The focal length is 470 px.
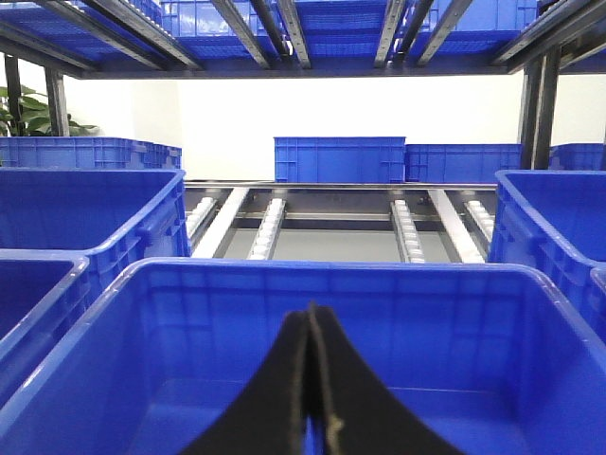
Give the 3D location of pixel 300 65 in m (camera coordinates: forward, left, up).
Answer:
(2.082, -0.003, 0.670)

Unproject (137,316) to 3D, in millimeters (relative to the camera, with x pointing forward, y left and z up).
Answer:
(497, 172, -105)

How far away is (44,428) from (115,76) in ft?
6.86

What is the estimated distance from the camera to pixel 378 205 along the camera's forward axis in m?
1.17

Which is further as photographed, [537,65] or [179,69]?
[179,69]

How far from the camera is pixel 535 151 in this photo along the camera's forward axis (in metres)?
1.78

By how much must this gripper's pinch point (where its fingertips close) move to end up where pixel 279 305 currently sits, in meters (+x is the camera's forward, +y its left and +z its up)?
(0.394, 0.025, -0.066)

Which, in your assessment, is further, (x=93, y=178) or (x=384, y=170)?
(x=384, y=170)

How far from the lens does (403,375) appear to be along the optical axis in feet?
1.75

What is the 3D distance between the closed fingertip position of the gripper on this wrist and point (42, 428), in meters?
0.31

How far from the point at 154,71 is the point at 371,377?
7.464 feet

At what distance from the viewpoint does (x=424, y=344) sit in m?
0.52

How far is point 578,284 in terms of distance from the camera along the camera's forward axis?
504 millimetres

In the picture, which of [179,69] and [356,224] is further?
[179,69]

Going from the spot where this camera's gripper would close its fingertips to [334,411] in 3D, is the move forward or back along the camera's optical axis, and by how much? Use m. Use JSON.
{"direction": "back", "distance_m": 0.045}

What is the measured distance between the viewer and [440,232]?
101.3 cm

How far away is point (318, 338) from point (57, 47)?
2.12m

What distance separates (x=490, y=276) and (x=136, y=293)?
0.37m

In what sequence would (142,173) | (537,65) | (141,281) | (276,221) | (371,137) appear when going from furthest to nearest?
(537,65)
(371,137)
(276,221)
(142,173)
(141,281)

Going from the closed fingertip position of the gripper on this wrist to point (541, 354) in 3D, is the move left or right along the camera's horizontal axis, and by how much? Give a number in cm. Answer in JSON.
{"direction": "right", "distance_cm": 22.5}

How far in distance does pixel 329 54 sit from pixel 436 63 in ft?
1.54

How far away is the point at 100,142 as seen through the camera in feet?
5.21

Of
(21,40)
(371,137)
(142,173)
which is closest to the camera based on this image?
(142,173)

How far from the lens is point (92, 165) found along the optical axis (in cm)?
160.7

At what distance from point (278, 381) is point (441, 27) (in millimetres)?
1553

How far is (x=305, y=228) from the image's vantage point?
1156 mm

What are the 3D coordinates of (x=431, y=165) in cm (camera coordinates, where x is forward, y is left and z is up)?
(185.2, -52.0, 20.3)
